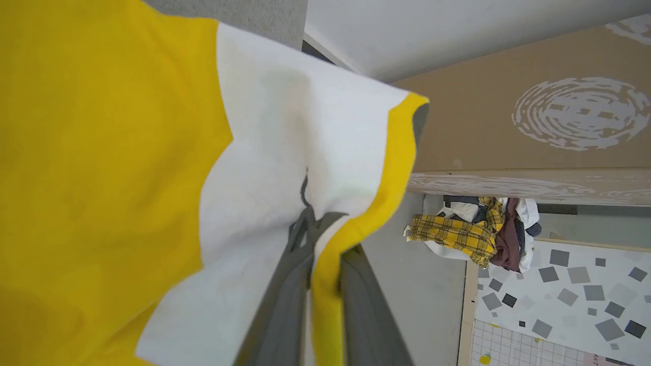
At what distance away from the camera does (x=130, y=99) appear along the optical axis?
0.451 ft

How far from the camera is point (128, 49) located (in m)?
0.138
